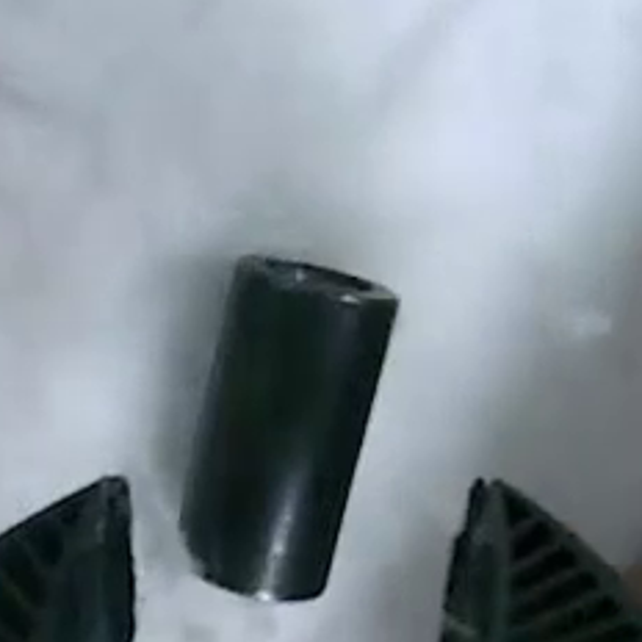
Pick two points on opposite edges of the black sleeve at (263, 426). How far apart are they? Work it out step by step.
True size ≈ 1.8 cm
Opposite edges: (204, 411), (359, 450)
Apparent size = √((359 - 204)² + (450 - 411)²) = 160 px
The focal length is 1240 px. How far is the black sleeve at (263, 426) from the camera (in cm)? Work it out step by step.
Distance = focal length × true size / apparent size = 1240 × 1.8 / 160 = 13.9 cm
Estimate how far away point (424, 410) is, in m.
0.152
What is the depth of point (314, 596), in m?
0.147
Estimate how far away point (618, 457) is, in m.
0.154
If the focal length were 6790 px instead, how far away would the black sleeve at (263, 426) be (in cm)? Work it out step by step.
Distance = focal length × true size / apparent size = 6790 × 1.8 / 160 = 76.4 cm
